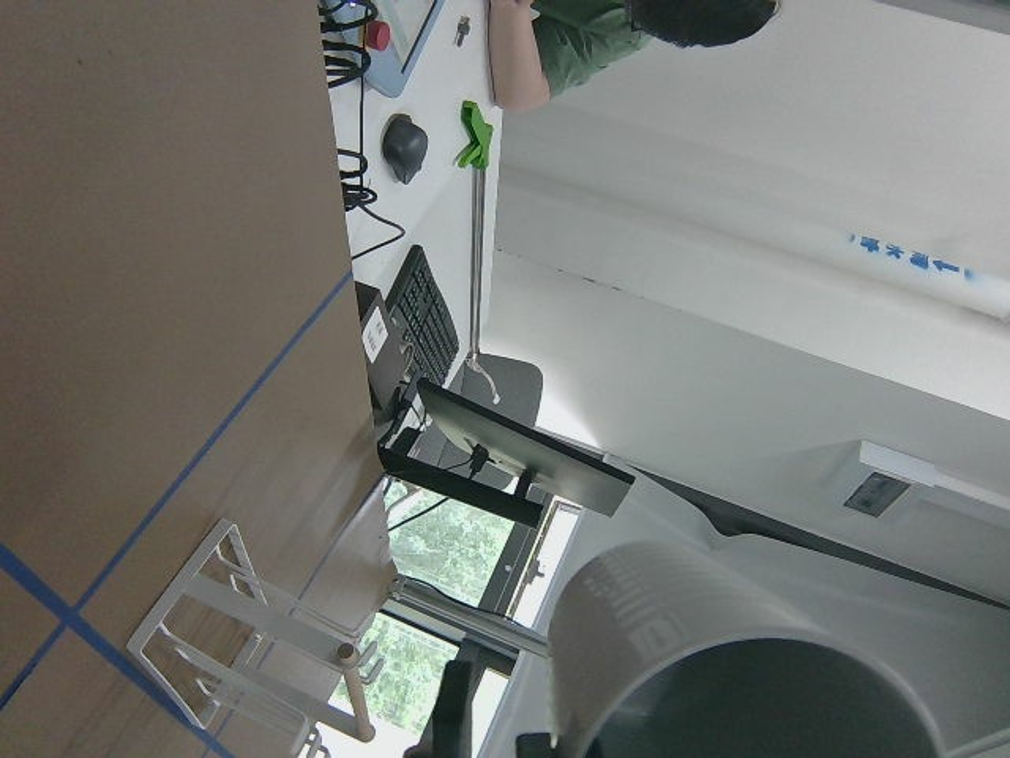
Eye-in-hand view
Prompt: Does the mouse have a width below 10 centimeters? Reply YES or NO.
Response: YES.

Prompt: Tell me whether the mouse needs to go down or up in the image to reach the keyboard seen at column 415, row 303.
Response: Down.

